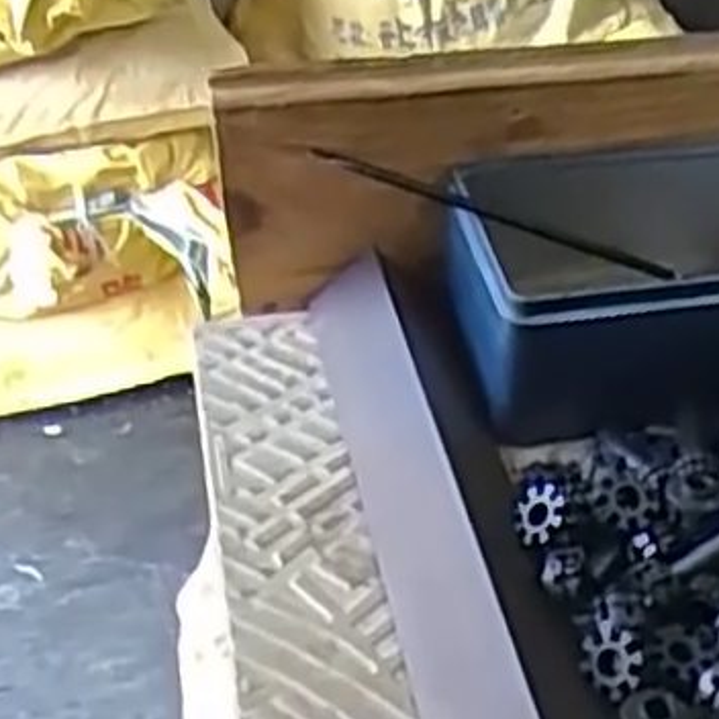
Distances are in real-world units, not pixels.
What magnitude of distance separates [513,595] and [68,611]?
4.023 ft

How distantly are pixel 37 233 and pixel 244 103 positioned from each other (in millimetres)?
1260

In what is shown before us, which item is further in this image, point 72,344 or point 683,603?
point 72,344

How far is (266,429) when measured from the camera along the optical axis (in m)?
0.48

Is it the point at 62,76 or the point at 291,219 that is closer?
the point at 291,219

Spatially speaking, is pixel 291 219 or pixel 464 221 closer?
pixel 464 221

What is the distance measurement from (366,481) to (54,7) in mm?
1138

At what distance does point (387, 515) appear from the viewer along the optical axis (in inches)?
17.43

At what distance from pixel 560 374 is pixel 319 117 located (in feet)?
0.43

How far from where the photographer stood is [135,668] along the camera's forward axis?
4.831ft

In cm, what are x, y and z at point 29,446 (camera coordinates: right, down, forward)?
(-42.5, 10.9, 181.7)

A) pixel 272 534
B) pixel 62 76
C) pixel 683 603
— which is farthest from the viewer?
pixel 62 76

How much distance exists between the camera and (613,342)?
44.7 cm

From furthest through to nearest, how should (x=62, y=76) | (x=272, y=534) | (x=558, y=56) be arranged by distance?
(x=62, y=76) > (x=558, y=56) > (x=272, y=534)

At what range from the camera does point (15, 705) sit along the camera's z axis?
4.771 feet

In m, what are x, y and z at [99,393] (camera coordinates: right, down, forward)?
(-0.340, 0.041, 1.826)

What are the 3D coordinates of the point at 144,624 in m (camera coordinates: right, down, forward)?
(-0.230, 0.283, 1.524)

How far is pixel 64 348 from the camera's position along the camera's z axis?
1.78 metres

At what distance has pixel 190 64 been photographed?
66.36 inches

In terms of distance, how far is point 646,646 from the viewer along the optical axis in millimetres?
381

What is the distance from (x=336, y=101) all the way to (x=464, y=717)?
0.22 metres

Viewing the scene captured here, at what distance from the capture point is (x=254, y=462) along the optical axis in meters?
0.47

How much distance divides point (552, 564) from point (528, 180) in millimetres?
173
